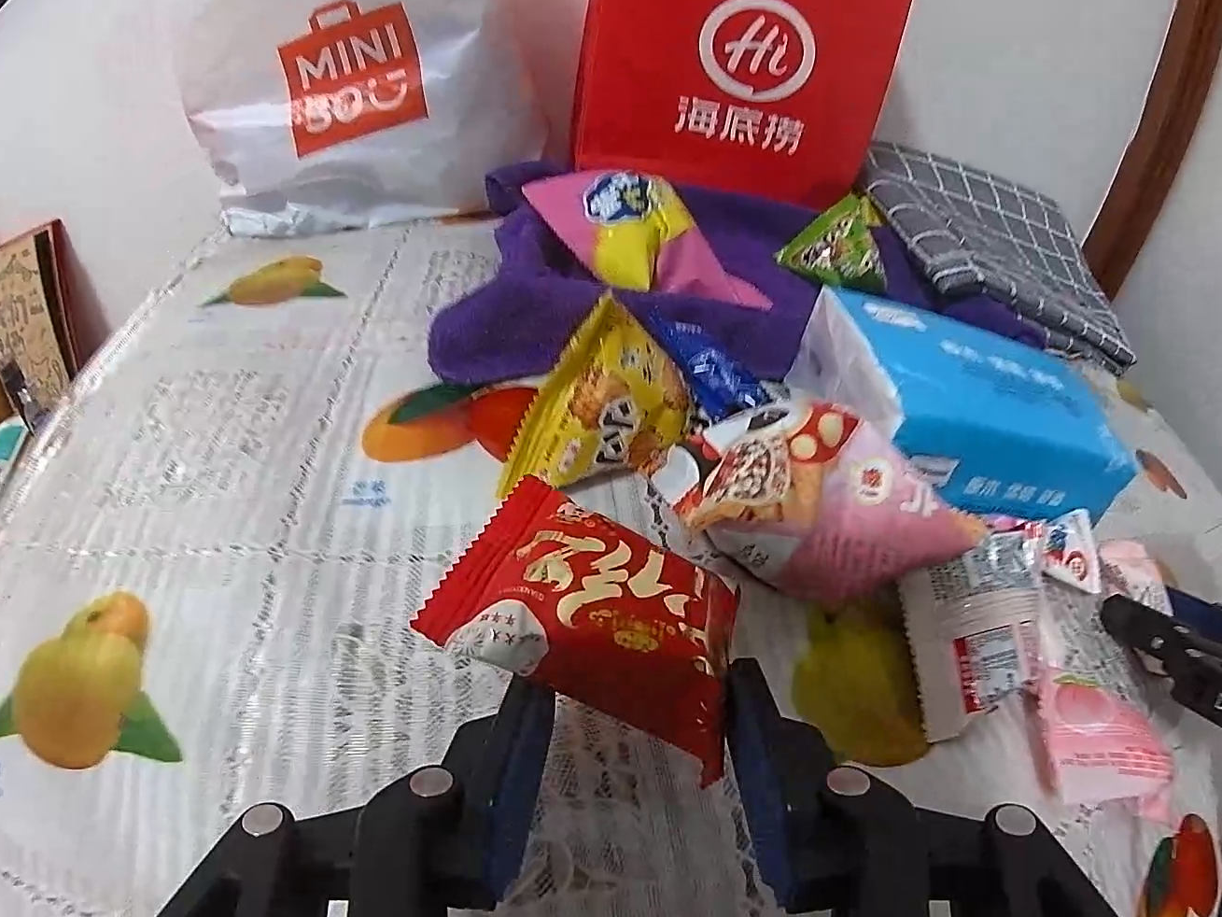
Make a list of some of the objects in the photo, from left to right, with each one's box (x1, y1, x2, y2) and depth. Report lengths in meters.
1. purple towel: [428, 162, 1042, 386], 0.213 m
2. yellow snack packet: [498, 294, 690, 498], 0.169 m
3. pink snack bag: [522, 171, 771, 310], 0.239 m
4. blue snack packet: [644, 314, 771, 421], 0.191 m
5. pink snack bag: [652, 399, 986, 607], 0.142 m
6. green snack packet: [775, 193, 886, 295], 0.321 m
7. blue tissue pack: [787, 288, 1137, 522], 0.172 m
8. gray checkered cloth: [862, 142, 1136, 373], 0.401 m

